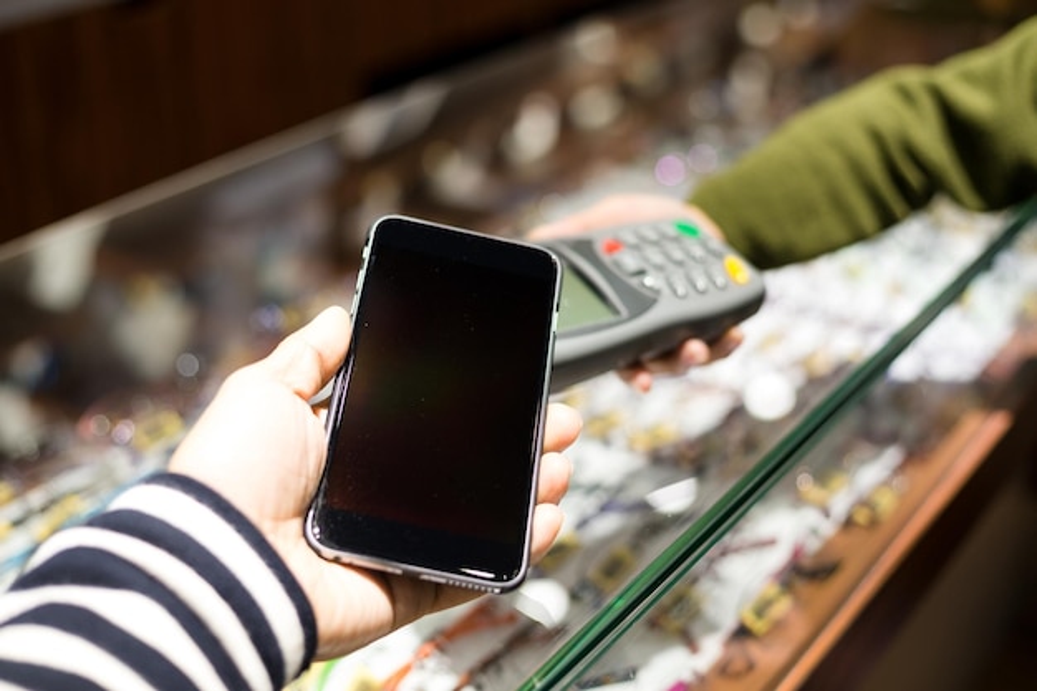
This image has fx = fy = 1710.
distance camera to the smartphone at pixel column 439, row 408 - 69 cm.
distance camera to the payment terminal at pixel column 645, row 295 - 80 cm.
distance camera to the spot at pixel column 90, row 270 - 95 cm.
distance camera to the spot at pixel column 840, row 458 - 89 cm.
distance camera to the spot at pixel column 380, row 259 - 70 cm.
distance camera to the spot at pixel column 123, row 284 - 96 cm.
